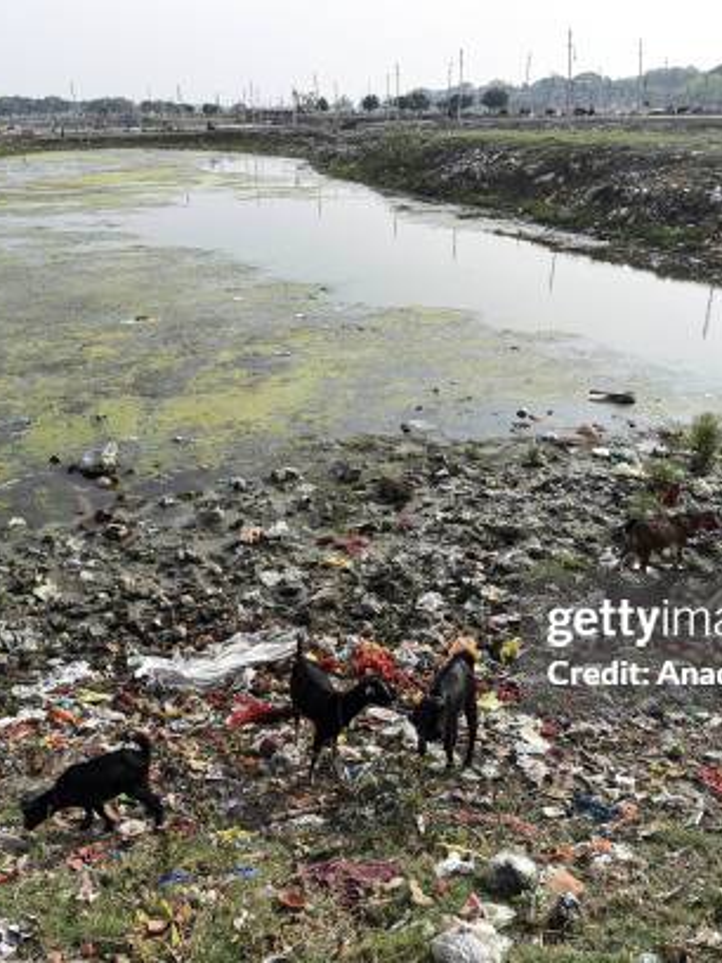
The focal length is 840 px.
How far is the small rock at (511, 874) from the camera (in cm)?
434.0
